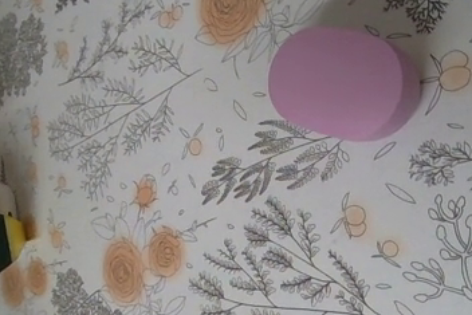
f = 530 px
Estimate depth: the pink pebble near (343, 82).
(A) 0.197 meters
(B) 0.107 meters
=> (A) 0.197 meters
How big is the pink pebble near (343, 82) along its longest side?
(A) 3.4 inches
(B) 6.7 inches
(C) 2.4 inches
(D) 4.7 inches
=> (C) 2.4 inches
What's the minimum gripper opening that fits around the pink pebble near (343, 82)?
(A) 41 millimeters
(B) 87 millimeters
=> (A) 41 millimeters
